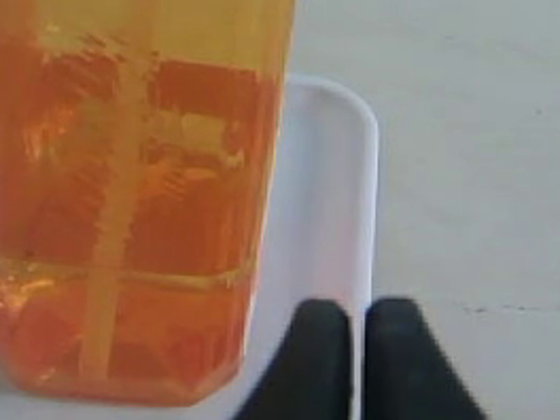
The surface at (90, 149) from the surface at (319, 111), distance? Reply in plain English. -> The Euclidean distance from the surface at (90, 149) to the surface at (319, 111) measures 18.9 cm.
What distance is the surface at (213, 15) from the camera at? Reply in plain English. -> In this image, the depth of the surface at (213, 15) is roughly 22.9 cm.
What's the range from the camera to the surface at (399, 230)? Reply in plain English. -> The distance from the camera to the surface at (399, 230) is 39.5 cm.
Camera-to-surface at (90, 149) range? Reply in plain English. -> In this image, the depth of the surface at (90, 149) is roughly 25.8 cm.
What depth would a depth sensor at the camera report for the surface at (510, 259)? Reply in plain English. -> The surface at (510, 259) has a depth from the camera of 38.7 cm.
